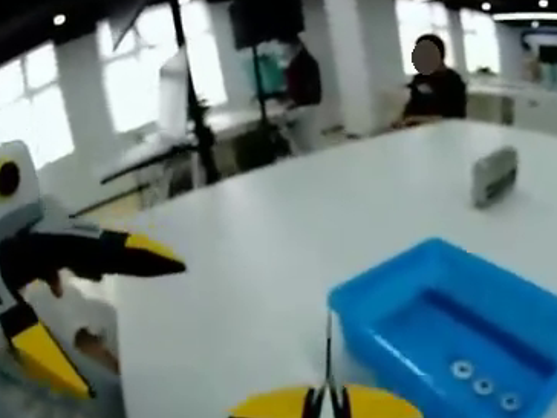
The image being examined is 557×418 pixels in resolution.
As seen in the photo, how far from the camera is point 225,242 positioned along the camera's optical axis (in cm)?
47.8

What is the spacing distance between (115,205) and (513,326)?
4.079m

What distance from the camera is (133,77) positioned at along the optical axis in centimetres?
353.2

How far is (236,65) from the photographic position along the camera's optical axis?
13.139ft

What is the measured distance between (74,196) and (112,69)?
1650mm

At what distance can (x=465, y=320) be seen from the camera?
0.748ft

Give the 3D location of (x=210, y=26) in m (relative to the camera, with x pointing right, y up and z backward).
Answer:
(-0.967, 2.389, -3.728)

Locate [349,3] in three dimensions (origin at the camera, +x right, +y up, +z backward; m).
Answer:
(0.758, 2.484, -3.259)

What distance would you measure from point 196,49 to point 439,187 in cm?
407.0

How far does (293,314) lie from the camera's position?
30.0 cm

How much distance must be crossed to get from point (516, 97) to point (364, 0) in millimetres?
2190

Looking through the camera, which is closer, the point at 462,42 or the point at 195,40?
the point at 195,40

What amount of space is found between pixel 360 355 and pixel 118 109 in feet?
13.670

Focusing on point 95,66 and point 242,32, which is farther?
point 95,66

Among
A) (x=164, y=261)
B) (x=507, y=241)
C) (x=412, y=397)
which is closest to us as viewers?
(x=412, y=397)

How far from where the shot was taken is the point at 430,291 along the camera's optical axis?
26.9 cm

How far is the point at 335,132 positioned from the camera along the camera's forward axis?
4.528 m

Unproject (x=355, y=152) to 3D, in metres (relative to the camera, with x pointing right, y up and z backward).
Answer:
(0.199, 0.150, -0.821)

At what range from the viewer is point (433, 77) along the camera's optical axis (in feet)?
5.873

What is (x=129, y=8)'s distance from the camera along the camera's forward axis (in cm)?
71.1

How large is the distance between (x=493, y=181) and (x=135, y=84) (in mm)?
4104

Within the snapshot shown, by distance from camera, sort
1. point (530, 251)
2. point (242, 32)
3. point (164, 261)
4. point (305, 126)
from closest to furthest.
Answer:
point (164, 261) < point (530, 251) < point (242, 32) < point (305, 126)

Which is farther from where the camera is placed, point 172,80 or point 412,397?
point 172,80
